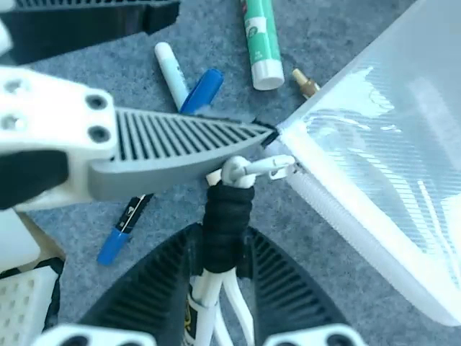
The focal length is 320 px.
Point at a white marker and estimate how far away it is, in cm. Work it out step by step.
Pixel: (173, 75)
Opposite edges: (164, 77), (180, 70)
Size in pixels = sqrt((180 - 164)**2 + (77 - 70)**2) = 17 px
Real size ~ 1.2 cm
Depth = focal length * real size / size in pixels = 320 * 1.2 / 17 = 22.6 cm
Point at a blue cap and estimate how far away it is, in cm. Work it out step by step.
Pixel: (207, 86)
Opposite edges: (194, 88), (212, 99)
Size in pixels = sqrt((212 - 194)**2 + (99 - 88)**2) = 21 px
Real size ~ 1.3 cm
Depth = focal length * real size / size in pixels = 320 * 1.3 / 21 = 19.8 cm
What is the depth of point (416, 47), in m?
0.213
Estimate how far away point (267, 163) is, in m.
0.114
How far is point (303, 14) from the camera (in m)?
0.225
